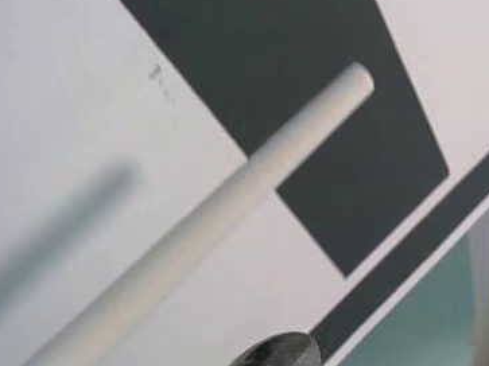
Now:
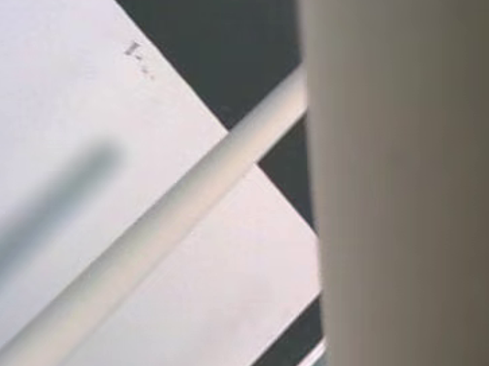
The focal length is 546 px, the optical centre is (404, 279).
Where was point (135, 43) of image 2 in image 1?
[157, 66]
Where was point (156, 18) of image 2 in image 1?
[180, 43]
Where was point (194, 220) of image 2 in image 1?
[214, 240]
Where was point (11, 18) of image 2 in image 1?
[41, 42]
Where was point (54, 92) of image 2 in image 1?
[78, 113]
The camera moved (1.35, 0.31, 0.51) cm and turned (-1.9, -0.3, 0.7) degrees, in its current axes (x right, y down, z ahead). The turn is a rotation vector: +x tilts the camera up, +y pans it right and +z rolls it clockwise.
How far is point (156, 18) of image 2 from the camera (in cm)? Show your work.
In image 1: (180, 43)
Lens distortion: too large to triangulate
Depth by eye ≈ 42.2 cm
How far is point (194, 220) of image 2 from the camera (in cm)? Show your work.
In image 1: (214, 240)
Lens distortion: small
Corrected for the turn = (214, 240) rotated by (1.9, 0.3, -0.7) degrees = (216, 224)
Parallax in x = 216 − 194 = 22 px
Pixels from centre = 216 − 404 = -188 px
Depth = (focal length × move right − pixels from centre × move ahead) ÷ parallax = (546 × 1.35 − (-188) × 0.51) ÷ 22 = (737.1 − (-95.88)) ÷ 22 = 832.98 ÷ 22 = 37.9 cm
